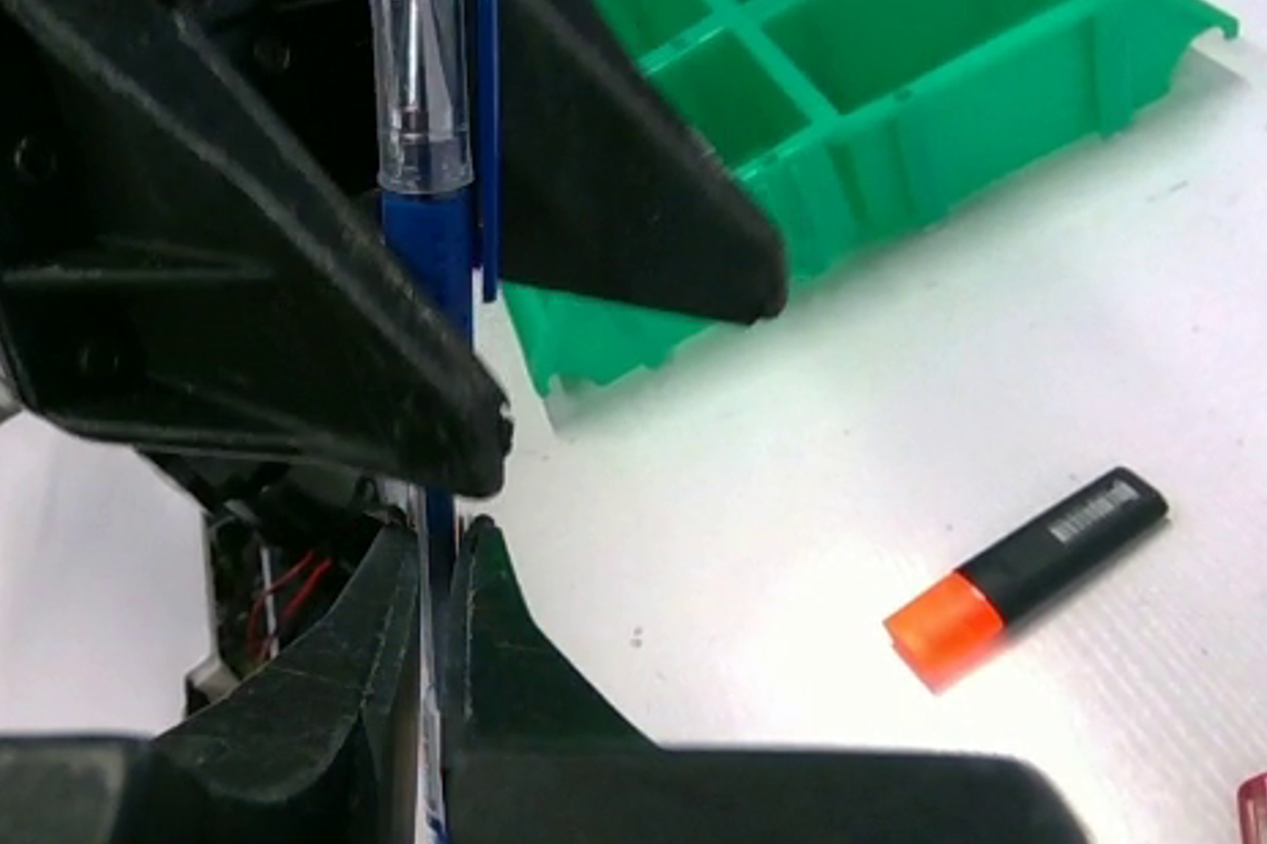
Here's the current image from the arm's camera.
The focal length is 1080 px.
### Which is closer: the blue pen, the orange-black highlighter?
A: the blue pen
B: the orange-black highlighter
A

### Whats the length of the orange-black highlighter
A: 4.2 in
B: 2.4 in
A

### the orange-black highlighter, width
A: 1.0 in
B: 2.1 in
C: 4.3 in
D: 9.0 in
A

